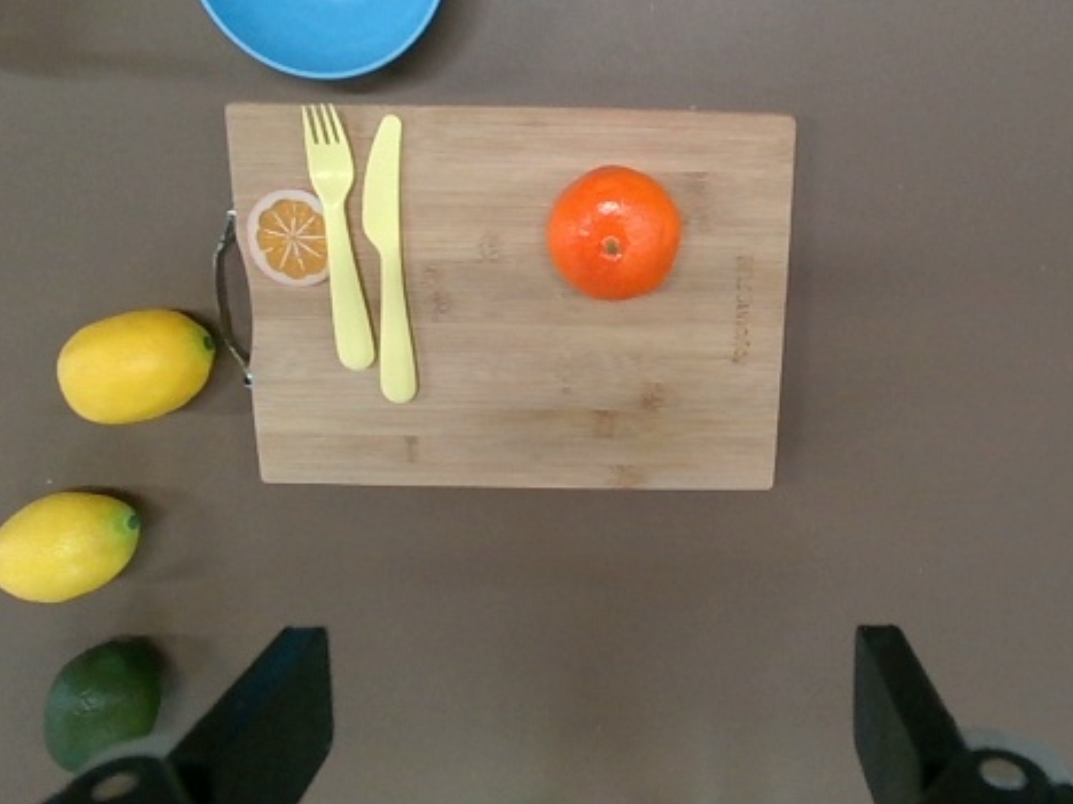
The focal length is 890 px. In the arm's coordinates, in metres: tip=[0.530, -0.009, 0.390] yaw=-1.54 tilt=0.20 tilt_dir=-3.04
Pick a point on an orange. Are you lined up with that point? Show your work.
Orange: pixel (613, 234)
Spot straight below the gripper: (623, 253)
Offset right in the picture ≈ -0.006 m
Offset up in the picture ≈ 0.010 m
Picture right, in the arm's axes = (cos(yaw), sin(yaw)) = (cos(-1.54), sin(-1.54)) = (0.031, -1.000)
Picture up, in the arm's axes = (-sin(yaw), cos(yaw)) = (1.000, 0.031)
Move = offset right · picture right + offset up · picture up = -0.006 · (0.031, -1.000) + 0.010 · (1.000, 0.031) = (0.010, 0.006) m
Goal = tip + move = (0.530, -0.009) + (0.010, 0.006) = (0.540, -0.003) m
Distance to move = √(0.010² + 0.006²) = 0.012 m
Lined up (within 0.02 m)? 0.012 < 0.02, so yes
